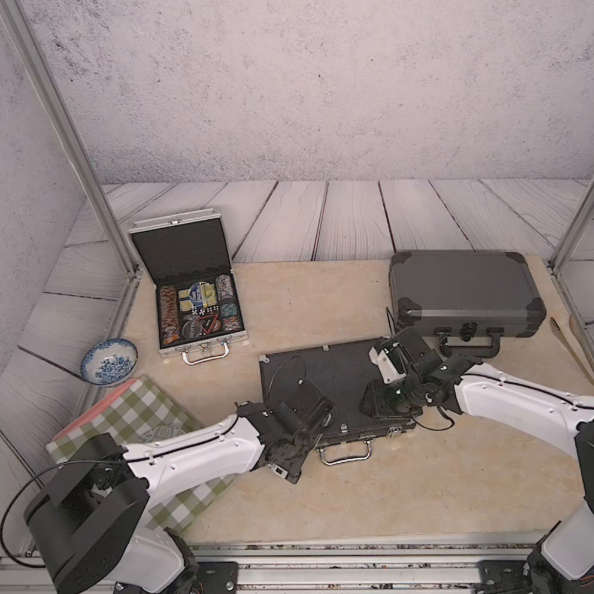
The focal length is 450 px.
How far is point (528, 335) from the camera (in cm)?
105.2
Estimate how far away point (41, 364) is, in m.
0.883
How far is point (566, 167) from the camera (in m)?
1.052
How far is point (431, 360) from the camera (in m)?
0.709
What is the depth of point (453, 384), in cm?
62.5
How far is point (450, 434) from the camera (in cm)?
92.0
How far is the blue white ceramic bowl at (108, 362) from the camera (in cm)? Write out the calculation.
Actual size ≈ 10.2 cm
Endpoints: (108, 339), (108, 385)
Size in pixels = 385 − 339 = 46 px
Depth = focal length × actual size / size in pixels = 450 × 10.2 / 46 = 99.8 cm
